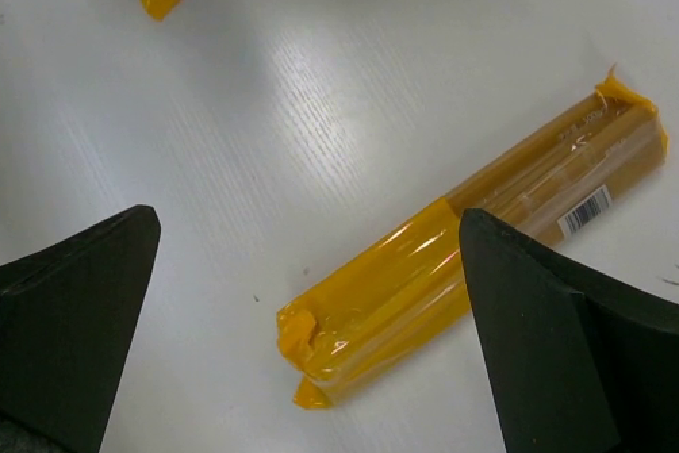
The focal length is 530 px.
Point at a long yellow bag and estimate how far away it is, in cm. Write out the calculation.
Location: (401, 292)
Edges: (296, 367), (656, 110)
Size in pixels = √((656 - 296)² + (367 - 110)²) = 442 px
True size ≈ 26.5 cm
Depth = focal length · true size / size in pixels = 530 · 26.5 / 442 = 31.8 cm
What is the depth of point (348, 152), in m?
0.373
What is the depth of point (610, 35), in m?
0.375
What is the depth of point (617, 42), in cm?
37.4
